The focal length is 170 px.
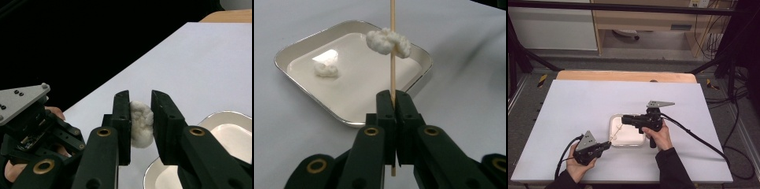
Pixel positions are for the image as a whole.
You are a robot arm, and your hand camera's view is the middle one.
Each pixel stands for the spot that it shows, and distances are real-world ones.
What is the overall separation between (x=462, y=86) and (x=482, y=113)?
4.1cm

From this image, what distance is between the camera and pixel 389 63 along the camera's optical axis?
0.758ft

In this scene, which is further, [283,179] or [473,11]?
[473,11]

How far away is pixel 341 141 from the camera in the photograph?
153 mm

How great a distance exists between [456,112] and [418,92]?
0.152 feet

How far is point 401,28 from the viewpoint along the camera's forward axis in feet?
1.00

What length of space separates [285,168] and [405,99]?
11.2 cm

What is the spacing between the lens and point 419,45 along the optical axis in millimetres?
273

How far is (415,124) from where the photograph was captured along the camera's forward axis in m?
0.08

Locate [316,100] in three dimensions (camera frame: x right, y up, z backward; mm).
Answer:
(-59, -6, -158)

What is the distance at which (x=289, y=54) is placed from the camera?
0.681 feet

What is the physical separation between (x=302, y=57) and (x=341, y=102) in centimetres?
9.2

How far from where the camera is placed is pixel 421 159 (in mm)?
70

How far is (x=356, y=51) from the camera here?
0.24m

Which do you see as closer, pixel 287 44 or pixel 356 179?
pixel 356 179

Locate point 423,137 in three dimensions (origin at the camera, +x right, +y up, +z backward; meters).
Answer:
(0.017, -0.017, -0.067)

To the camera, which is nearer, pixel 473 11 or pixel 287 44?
pixel 287 44
